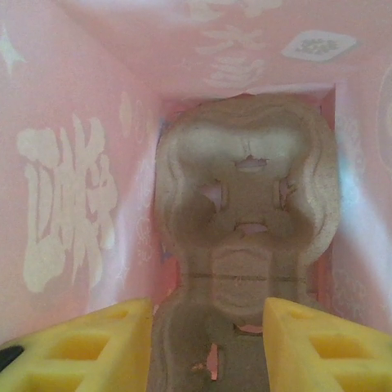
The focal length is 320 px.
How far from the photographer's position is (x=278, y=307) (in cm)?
8.2

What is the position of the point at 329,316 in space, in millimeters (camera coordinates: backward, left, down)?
(-76, -32, 29)

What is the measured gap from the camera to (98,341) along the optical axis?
71mm

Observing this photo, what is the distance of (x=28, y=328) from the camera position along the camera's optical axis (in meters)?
0.073

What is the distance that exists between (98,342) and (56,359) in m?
0.011

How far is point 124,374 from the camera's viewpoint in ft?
0.219

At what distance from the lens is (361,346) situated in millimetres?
66

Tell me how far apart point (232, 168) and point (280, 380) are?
107mm

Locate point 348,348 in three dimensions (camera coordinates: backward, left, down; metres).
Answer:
(-0.069, -0.034, 0.034)

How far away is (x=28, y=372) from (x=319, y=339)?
0.191 feet

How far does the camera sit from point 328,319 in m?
0.075

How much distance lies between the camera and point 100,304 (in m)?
0.107

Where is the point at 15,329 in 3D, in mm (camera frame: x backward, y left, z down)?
(-69, 39, 28)

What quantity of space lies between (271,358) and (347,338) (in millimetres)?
24

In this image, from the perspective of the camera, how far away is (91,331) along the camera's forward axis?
2.83 inches

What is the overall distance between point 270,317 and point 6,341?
2.42 inches

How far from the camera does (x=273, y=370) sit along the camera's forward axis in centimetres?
8.1
